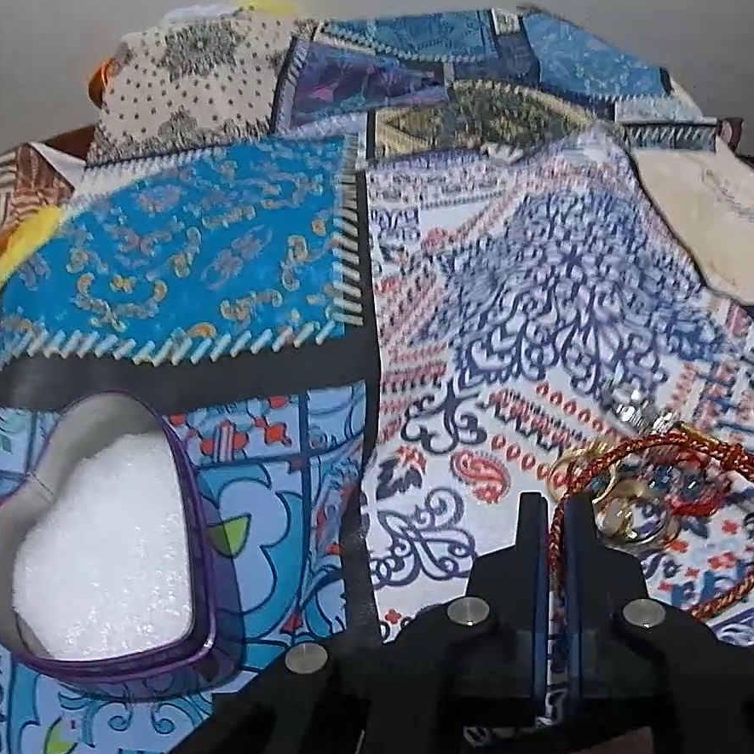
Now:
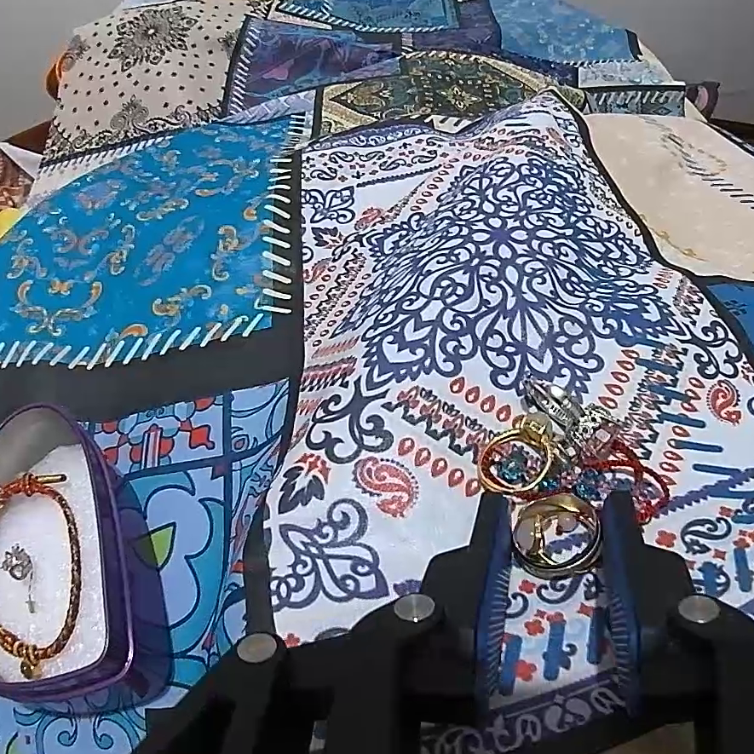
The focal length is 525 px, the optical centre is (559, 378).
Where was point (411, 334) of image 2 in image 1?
[497, 342]
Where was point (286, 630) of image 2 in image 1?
[387, 607]
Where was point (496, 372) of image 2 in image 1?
[575, 380]
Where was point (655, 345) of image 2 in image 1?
[711, 362]
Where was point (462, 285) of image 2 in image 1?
[541, 301]
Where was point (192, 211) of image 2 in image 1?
[259, 221]
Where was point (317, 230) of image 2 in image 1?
[384, 246]
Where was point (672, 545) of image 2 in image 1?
[735, 533]
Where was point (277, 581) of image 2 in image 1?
[376, 562]
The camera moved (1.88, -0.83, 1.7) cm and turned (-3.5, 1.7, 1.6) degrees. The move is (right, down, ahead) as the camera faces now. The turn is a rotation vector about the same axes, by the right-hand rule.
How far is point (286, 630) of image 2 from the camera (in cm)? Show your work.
Same point in image 1: (387, 607)
Lens distortion: too large to triangulate
Depth by eye ≈ 9.7 cm
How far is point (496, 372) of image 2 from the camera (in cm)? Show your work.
Same point in image 1: (575, 380)
Lens distortion: small
Without the rotation = (575, 380) rotated by (3.5, -1.7, -1.6) degrees = (559, 348)
Parallax in x = 559 - 496 = 63 px
Pixels from centre = 559 - 559 = 0 px
Depth = (focal length * move right - pixels from centre * move ahead) / parallax = (525 * 1.88 - 0 * 1.7) / 63 = (987 - 0) / 63 = 987 / 63 = 15.7 cm
